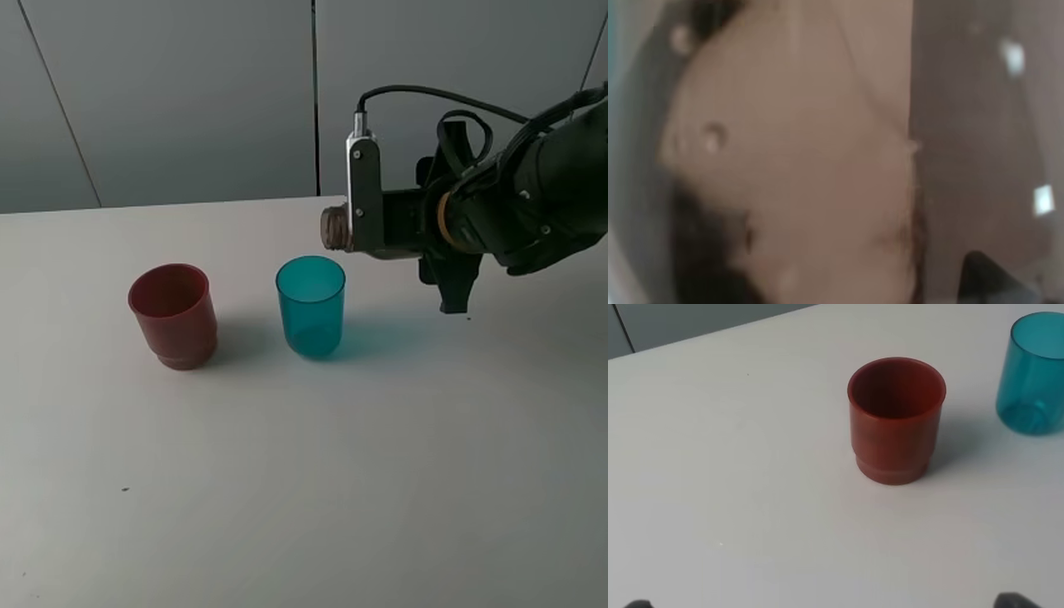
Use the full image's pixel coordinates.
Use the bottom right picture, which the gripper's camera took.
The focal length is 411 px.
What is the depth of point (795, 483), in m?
0.445
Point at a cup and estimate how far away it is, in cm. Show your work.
Location: (1036, 373)
Endpoints: (1032, 313), (1032, 435)
Apparent span = 435 - 313 = 122 px
Actual span: about 12.7 cm
Depth = focal length * actual span / apparent span = 411 * 12.7 / 122 = 42.8 cm
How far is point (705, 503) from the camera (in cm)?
44.1
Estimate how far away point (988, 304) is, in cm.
60.5
